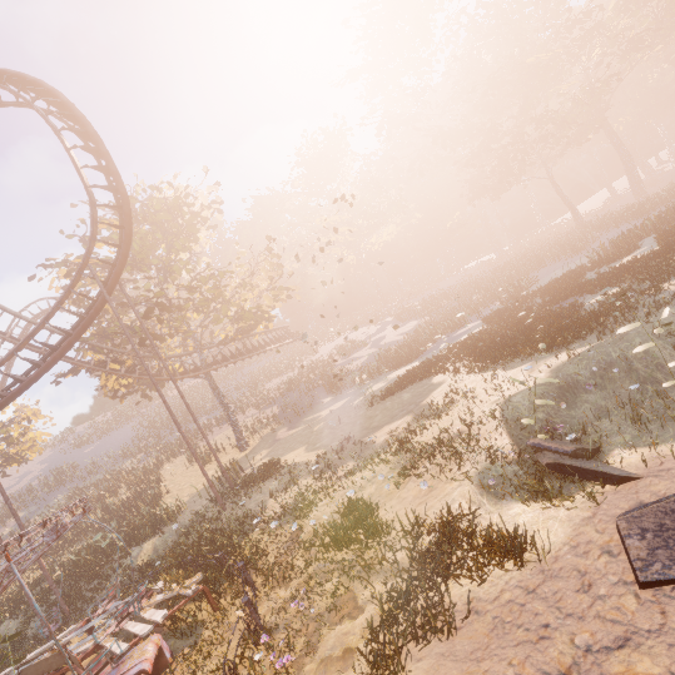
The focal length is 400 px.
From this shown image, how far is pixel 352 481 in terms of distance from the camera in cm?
1229

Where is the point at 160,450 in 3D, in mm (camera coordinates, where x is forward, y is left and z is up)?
(37771, 16781, -10722)

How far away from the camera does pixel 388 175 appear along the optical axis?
5704cm

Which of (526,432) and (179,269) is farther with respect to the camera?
(179,269)

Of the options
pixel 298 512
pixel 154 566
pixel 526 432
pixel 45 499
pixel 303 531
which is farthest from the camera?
pixel 45 499

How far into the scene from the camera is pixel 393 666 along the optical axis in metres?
5.27

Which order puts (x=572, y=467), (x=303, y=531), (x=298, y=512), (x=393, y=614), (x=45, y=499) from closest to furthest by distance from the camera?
(x=393, y=614)
(x=572, y=467)
(x=303, y=531)
(x=298, y=512)
(x=45, y=499)

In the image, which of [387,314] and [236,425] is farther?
[387,314]

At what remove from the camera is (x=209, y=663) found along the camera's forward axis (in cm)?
776

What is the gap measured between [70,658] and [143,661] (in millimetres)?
3420

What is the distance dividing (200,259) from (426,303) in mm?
26319

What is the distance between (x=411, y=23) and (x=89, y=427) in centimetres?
7773

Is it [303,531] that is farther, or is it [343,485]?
[343,485]

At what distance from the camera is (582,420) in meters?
9.76

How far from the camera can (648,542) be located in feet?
17.7

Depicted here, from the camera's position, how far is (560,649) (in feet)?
15.6

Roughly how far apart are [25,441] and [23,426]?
4.29 feet

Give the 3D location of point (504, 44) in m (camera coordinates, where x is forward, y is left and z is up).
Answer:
(48.69, -20.02, 35.24)

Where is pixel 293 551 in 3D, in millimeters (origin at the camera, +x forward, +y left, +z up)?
(10860, 1196, -5833)

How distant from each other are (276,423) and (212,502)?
12299mm

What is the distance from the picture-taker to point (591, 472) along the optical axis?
714 cm

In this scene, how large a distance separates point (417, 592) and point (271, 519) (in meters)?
7.77

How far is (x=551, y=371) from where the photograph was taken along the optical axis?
10853 mm
